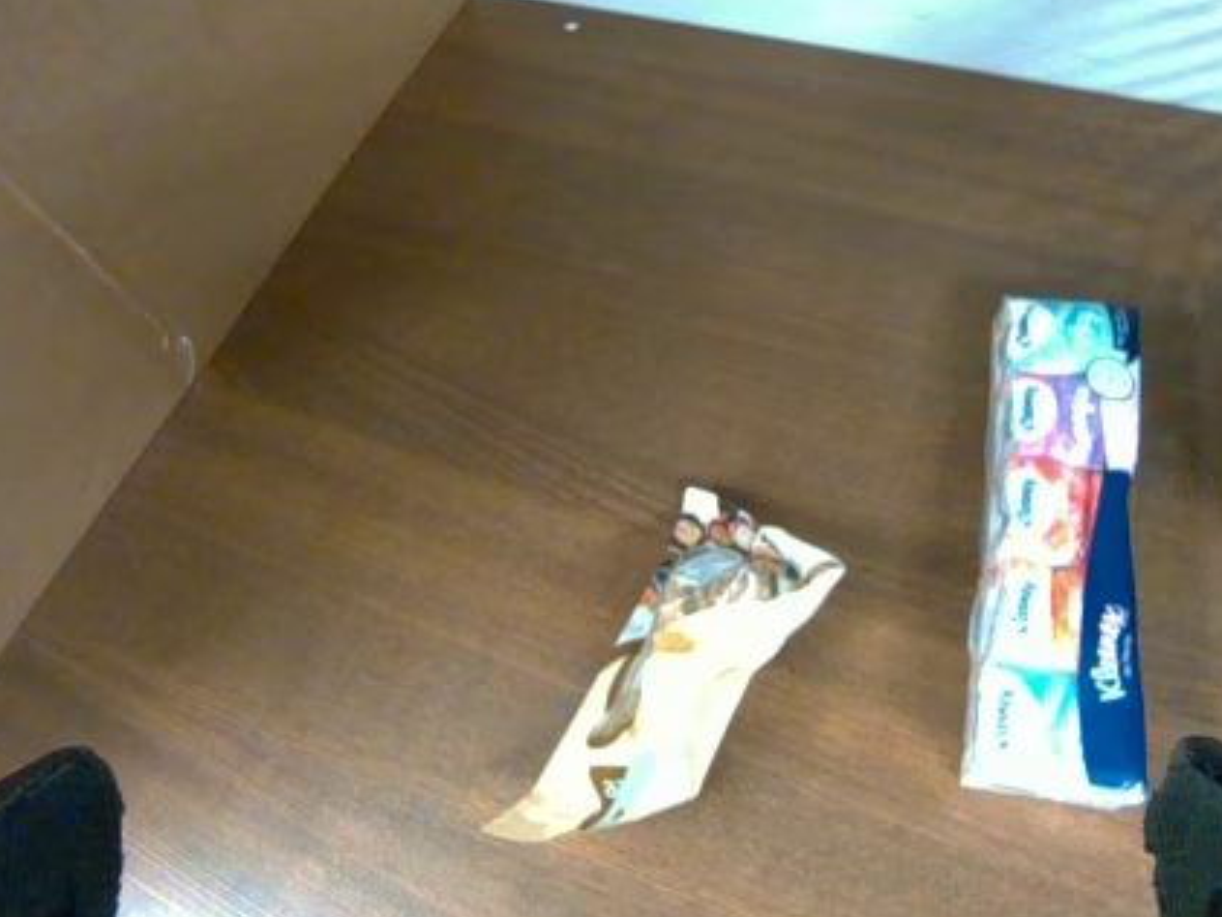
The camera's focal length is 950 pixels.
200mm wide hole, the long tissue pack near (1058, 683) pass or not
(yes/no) yes
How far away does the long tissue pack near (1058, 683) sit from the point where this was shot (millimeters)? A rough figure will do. approx. 434mm
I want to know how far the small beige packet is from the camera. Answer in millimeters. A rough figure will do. approx. 480mm
